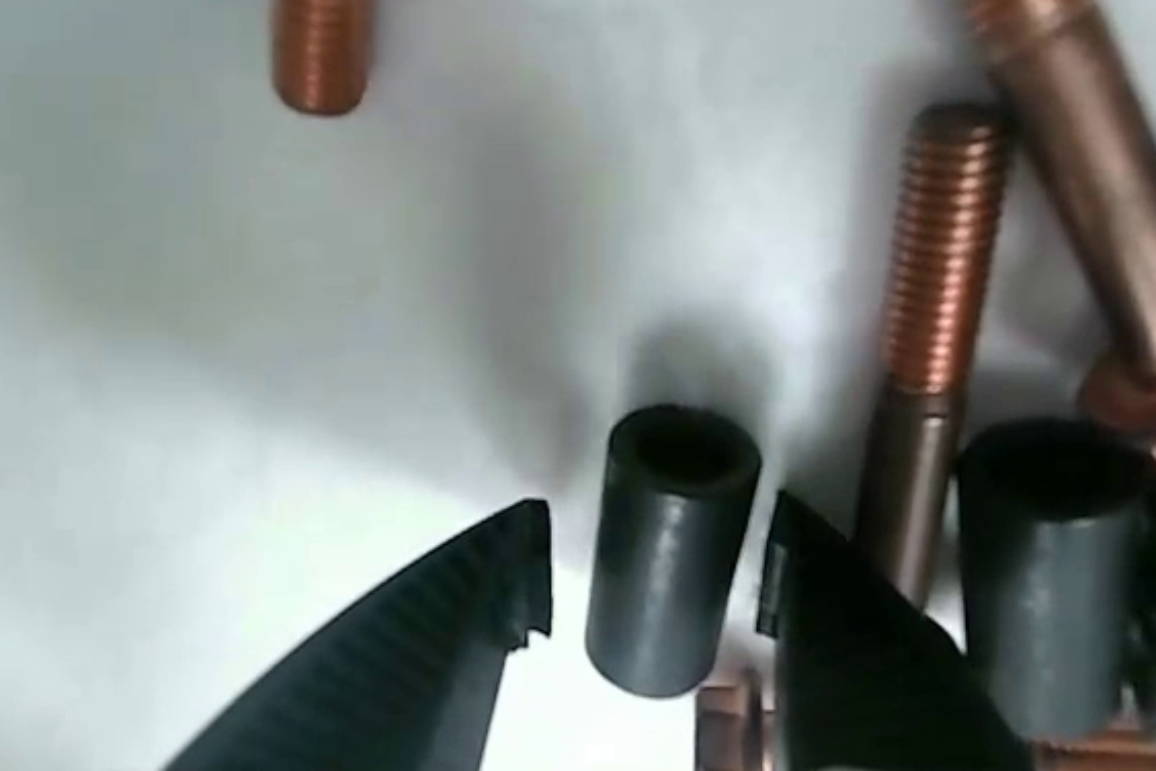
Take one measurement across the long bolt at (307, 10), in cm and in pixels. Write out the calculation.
Actual span ~ 1.2 cm
Edges: (273, 9), (371, 13)
Apparent span = sqrt((371 - 273)**2 + (13 - 9)**2) = 98 px
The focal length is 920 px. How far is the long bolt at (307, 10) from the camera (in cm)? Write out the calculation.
Depth = focal length * actual span / apparent span = 920 * 1.2 / 98 = 11.3 cm
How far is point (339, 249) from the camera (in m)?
0.136
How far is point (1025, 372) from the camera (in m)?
0.128
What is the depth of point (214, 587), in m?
0.177
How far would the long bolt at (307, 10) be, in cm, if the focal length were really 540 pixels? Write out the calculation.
Depth = focal length * actual span / apparent span = 540 * 1.2 / 98 = 6.6 cm
